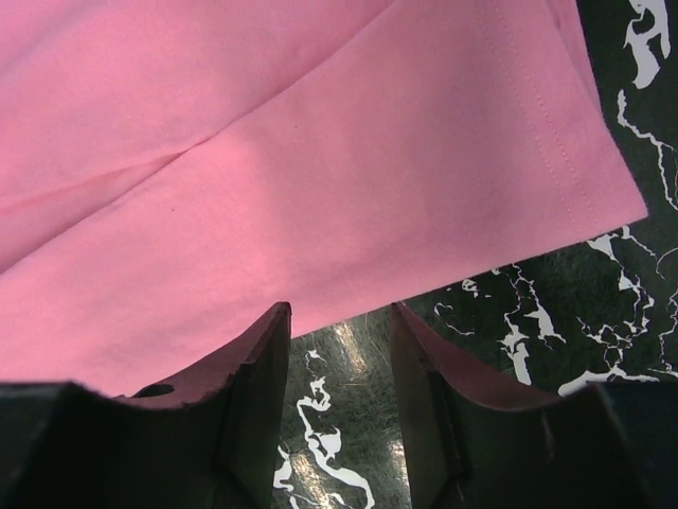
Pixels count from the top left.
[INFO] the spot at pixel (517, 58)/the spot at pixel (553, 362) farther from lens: the spot at pixel (553, 362)
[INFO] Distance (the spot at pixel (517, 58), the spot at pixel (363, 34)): 6 cm
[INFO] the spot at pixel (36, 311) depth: 25 cm
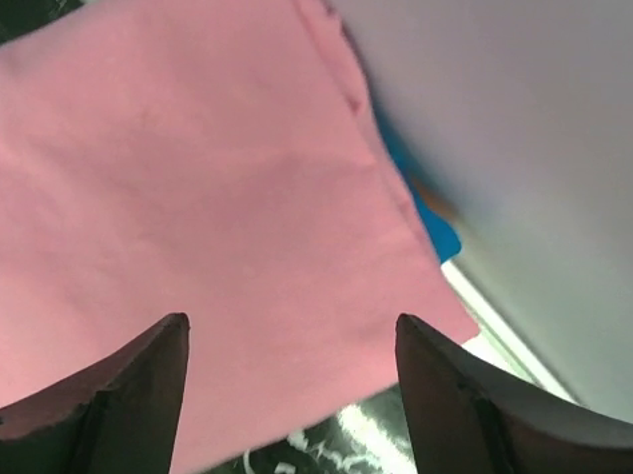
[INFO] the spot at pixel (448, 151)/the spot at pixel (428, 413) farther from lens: the spot at pixel (448, 151)
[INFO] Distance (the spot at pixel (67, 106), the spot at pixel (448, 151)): 16 cm
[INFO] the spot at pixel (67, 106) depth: 22 cm
